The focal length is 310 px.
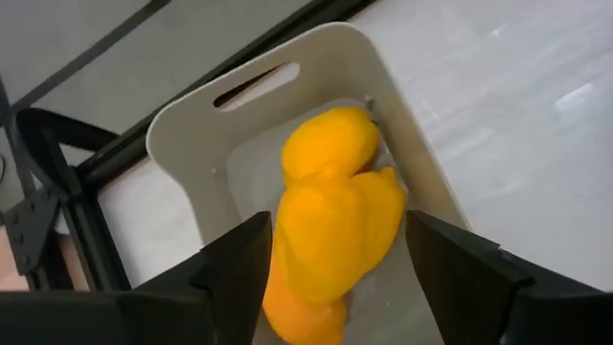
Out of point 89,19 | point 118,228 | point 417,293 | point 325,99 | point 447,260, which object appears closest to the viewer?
point 447,260

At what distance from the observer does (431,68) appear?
0.232 metres

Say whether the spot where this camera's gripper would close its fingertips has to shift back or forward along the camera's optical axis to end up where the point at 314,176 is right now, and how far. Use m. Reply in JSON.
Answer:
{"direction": "forward", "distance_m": 0.073}

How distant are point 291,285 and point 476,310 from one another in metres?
0.115

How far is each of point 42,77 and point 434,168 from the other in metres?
1.891

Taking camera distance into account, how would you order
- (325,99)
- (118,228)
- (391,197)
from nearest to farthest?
(391,197)
(325,99)
(118,228)

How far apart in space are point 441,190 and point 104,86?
1538mm

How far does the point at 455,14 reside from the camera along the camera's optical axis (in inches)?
9.26

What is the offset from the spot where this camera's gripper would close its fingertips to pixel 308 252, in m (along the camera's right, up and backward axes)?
(-0.010, -0.021, -0.052)

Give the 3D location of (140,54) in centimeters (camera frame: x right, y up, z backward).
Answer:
(-71.2, 51.2, -129.7)

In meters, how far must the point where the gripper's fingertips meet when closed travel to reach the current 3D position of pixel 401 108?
0.077

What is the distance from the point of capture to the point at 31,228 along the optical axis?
0.864 feet

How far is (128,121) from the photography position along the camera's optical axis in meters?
1.239

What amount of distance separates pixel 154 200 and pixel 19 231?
0.390 feet

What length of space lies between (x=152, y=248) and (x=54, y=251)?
0.089 metres

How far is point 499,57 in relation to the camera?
223 mm

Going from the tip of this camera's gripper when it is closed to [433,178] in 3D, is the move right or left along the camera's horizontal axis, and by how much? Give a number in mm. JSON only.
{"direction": "right", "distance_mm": 51}

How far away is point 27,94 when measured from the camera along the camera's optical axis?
1437mm

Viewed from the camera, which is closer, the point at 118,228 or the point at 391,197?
the point at 391,197

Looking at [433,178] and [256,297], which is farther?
[433,178]

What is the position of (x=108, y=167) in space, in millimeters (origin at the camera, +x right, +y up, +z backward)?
(-174, 7, -267)

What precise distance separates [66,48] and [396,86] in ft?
5.983

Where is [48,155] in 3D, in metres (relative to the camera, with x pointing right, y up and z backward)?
(-0.223, 0.017, -0.263)

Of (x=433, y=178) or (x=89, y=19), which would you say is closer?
(x=433, y=178)

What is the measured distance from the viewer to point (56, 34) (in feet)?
4.801

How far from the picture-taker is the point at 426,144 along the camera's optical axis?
144mm

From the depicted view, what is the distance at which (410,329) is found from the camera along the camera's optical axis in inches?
8.20
